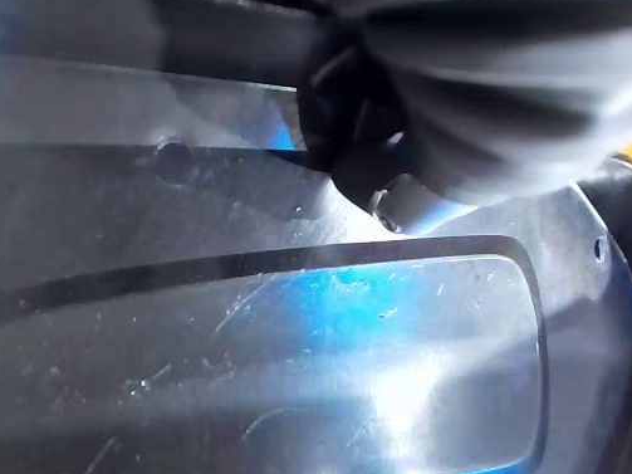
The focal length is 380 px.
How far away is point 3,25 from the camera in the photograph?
7.5 centimetres

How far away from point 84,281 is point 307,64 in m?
0.071

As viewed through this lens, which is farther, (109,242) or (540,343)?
(540,343)

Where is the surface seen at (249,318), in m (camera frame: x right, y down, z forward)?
(-0.016, 0.020, 0.091)

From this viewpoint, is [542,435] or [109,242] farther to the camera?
[542,435]

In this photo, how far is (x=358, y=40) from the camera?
0.080m

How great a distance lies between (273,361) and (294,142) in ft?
0.186

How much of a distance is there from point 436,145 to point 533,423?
0.112 m

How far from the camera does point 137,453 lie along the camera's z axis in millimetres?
81

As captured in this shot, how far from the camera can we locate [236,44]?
8.5 cm

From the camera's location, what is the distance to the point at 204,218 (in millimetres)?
92

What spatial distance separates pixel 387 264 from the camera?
107 mm

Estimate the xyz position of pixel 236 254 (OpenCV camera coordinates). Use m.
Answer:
(-0.019, 0.004, 0.092)

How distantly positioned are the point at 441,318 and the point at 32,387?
0.107 m

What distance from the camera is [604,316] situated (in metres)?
0.150

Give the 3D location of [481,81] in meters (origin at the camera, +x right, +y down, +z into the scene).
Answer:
(0.022, -0.021, 0.052)

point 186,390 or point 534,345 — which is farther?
point 534,345

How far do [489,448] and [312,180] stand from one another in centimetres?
9.6

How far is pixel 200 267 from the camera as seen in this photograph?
8.9cm

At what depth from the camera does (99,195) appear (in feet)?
0.281
